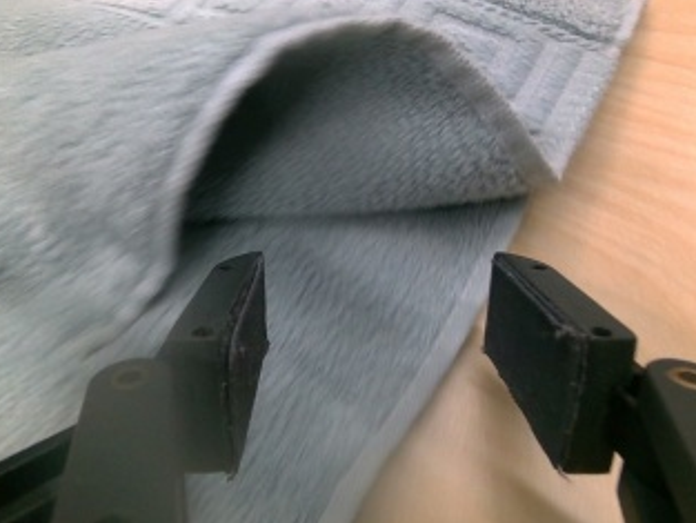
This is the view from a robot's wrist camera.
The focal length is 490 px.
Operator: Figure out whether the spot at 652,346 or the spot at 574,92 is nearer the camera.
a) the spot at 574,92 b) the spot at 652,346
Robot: b) the spot at 652,346
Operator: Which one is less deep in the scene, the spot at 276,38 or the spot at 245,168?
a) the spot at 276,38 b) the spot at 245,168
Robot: a) the spot at 276,38
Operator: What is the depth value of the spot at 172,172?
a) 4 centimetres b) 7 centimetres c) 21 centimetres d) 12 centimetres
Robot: d) 12 centimetres
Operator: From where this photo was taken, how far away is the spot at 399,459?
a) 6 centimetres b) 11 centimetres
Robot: b) 11 centimetres
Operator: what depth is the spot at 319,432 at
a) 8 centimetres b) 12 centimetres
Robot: b) 12 centimetres
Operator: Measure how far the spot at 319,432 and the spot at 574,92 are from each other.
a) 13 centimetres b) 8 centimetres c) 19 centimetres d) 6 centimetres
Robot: a) 13 centimetres
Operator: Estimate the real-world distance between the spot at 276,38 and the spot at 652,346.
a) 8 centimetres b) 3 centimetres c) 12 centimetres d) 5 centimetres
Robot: c) 12 centimetres
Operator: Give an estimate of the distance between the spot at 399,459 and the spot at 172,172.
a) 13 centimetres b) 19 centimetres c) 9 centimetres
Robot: c) 9 centimetres
